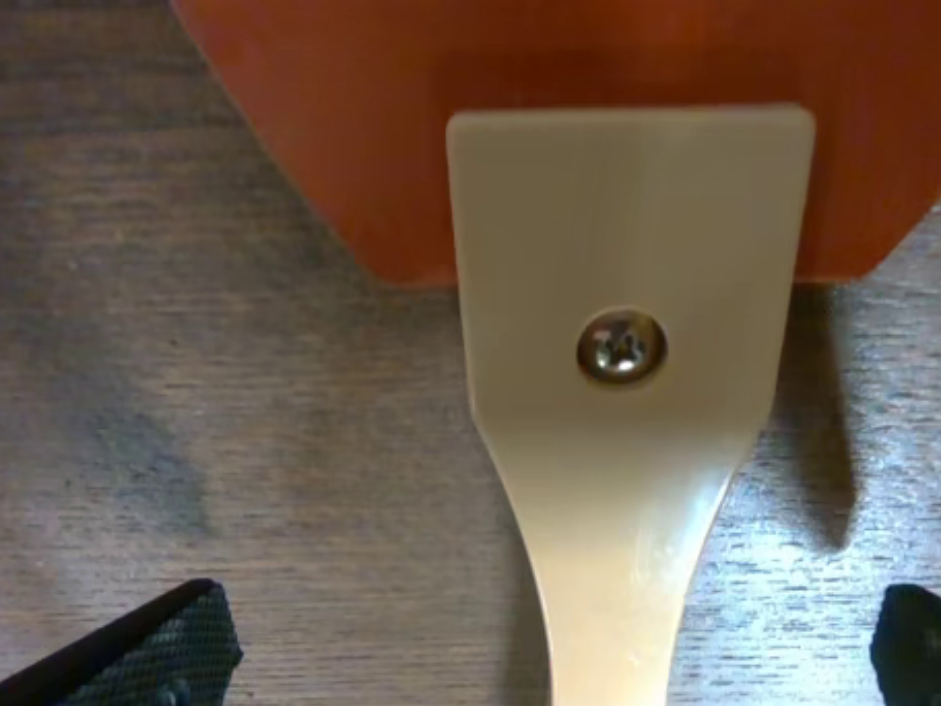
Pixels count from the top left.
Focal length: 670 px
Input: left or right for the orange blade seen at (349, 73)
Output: left
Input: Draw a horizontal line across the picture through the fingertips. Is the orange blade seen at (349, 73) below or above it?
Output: above
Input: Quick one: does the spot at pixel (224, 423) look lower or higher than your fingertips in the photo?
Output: higher
